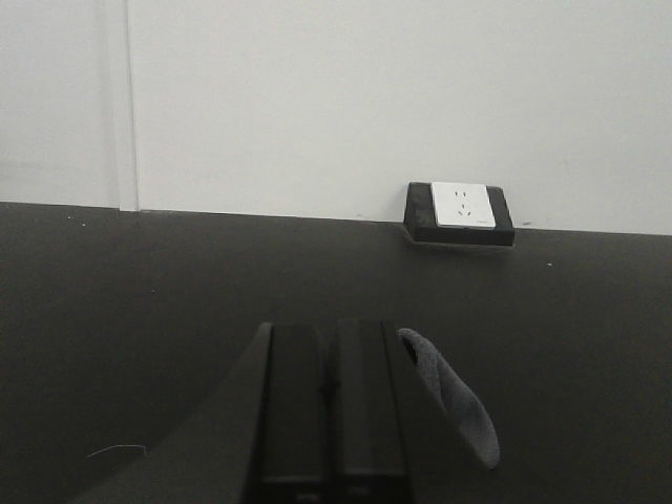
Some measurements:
Quick check: how far is the black rectangular box located at (422, 215) from the surface at (604, 389)? No need to be exact. Reply in plain English. Answer "can't see it" if you can't see it.
Answer: The direct distance between the black rectangular box located at (422, 215) and the surface at (604, 389) works out to 15 inches.
Does the photo show a plain white wall? Yes or no?
Answer: yes
